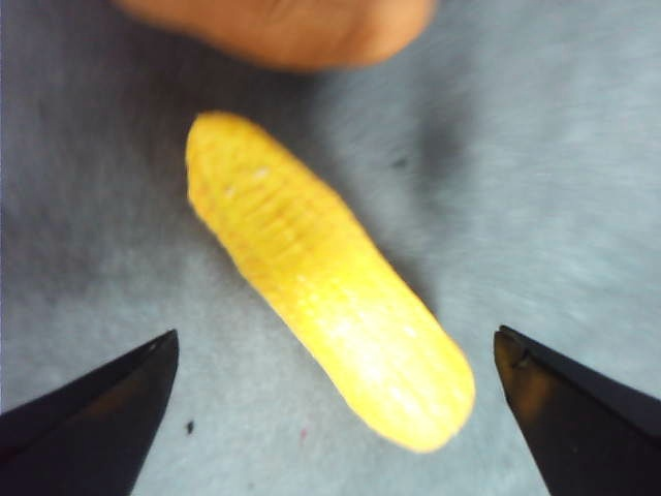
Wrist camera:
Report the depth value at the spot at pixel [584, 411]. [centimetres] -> 9.4 cm
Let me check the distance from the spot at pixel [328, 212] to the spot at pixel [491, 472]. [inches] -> 6.6 in
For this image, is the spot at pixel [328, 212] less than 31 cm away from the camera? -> yep
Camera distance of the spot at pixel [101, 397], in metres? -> 0.094 m
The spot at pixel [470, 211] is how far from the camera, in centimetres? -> 20.4 cm
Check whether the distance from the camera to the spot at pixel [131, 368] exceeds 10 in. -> nope
